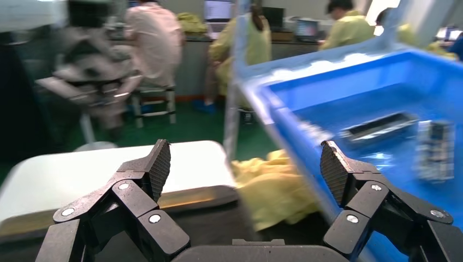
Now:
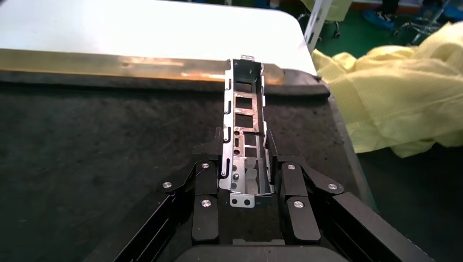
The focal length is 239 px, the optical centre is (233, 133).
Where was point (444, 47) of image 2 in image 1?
hidden
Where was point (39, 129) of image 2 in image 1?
out of view
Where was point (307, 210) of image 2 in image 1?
on the gripper
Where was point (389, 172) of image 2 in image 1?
[286, 235]
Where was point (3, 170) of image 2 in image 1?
out of view
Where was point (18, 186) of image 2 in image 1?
out of view
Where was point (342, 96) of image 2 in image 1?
[250, 194]
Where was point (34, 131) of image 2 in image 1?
out of view
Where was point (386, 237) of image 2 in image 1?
on the gripper
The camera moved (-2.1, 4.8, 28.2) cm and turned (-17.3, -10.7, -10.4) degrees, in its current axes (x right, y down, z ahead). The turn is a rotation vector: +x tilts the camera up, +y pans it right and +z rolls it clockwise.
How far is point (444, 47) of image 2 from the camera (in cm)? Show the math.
In image 1: hidden, so can't triangulate
Depth: about 40.8 cm
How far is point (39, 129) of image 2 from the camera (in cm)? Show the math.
In image 1: out of view, so can't triangulate
Depth: about 26.0 cm
